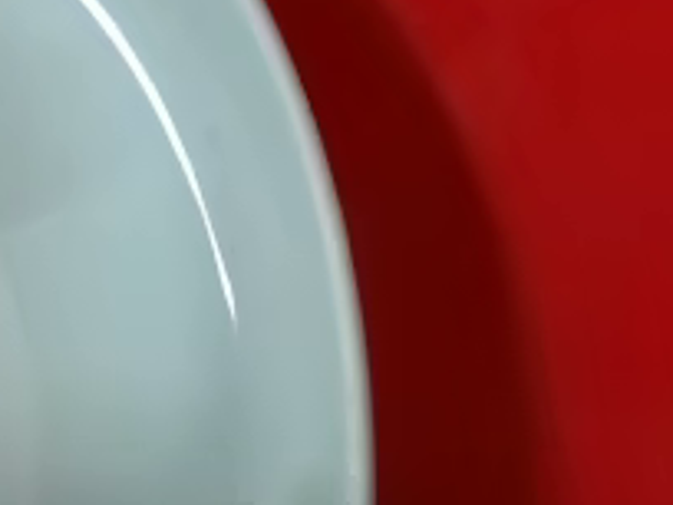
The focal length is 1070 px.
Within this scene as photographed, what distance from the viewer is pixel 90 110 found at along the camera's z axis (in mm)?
105

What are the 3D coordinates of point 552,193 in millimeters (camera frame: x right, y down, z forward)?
(21, -6, 107)

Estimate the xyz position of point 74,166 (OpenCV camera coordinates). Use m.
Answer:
(-0.026, -0.009, 0.105)

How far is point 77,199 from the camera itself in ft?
0.344

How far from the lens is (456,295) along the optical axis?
10.6cm

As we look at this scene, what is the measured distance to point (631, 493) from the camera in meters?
0.104

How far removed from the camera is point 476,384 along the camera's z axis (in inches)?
4.16

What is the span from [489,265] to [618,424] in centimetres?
1.9

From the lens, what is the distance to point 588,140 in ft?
0.350

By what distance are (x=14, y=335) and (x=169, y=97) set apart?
2.8cm

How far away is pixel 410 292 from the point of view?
106 millimetres

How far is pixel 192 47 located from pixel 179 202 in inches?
0.59

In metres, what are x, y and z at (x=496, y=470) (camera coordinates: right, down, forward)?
(0.015, 0.021, 0.105)

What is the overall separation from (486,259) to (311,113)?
0.075 feet

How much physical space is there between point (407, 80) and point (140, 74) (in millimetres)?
27

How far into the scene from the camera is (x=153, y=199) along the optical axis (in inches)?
4.08

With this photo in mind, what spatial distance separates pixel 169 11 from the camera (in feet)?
0.337
